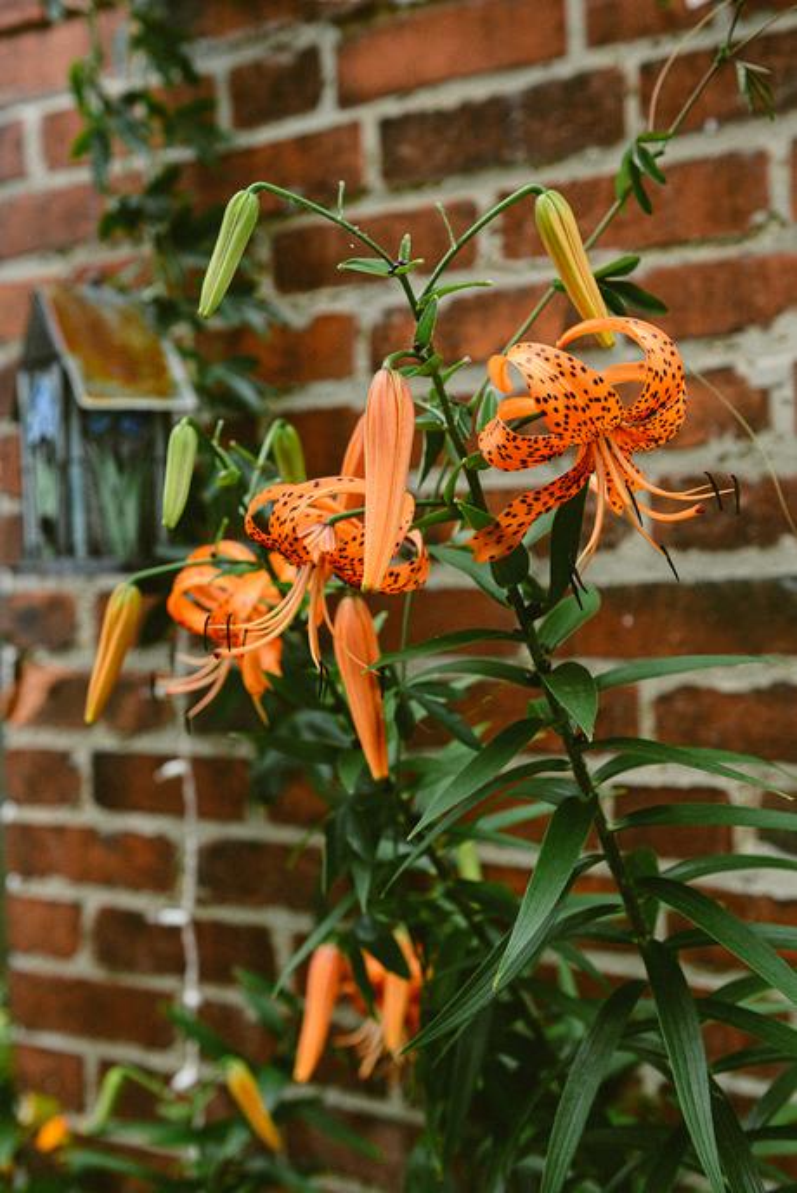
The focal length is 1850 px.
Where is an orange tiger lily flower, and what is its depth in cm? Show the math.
Location: (588, 432)
Opposite edges: (485, 560), (662, 332)
Size in pixels = √((662 − 485)² + (560 − 332)²) = 289 px
True size ≈ 10.2 cm
Distance = focal length × true size / size in pixels = 1850 × 10.2 / 289 = 65.3 cm
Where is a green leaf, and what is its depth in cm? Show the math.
Location: (548, 878)
Opposite edges: (498, 989), (581, 800)
Size in pixels = √((581 − 498)² + (989 − 800)²) = 206 px
True size ≈ 7.4 cm
Distance = focal length × true size / size in pixels = 1850 × 7.4 / 206 = 66.5 cm
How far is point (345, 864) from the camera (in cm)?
77.5
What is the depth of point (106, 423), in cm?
93.8
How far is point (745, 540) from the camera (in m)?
0.896
